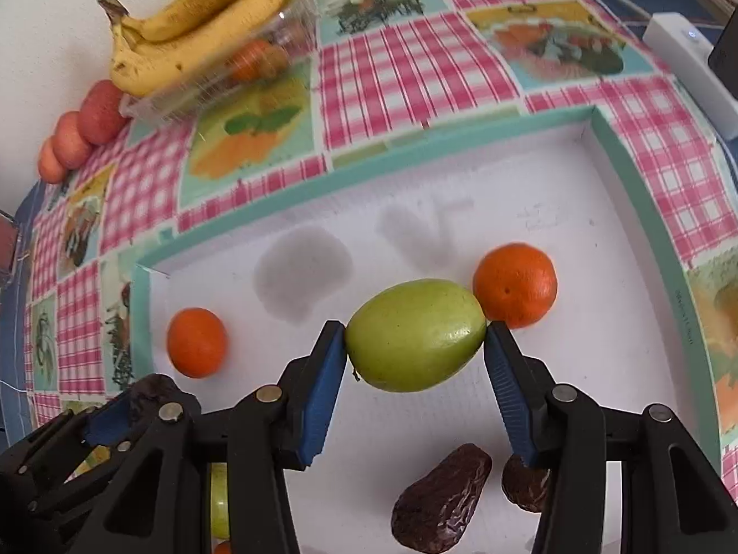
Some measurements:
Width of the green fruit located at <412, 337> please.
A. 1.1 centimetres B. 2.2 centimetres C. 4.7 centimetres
C.
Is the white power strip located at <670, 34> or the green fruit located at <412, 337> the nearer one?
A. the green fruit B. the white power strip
A.
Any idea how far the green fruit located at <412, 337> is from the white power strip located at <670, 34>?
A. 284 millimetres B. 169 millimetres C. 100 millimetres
A.
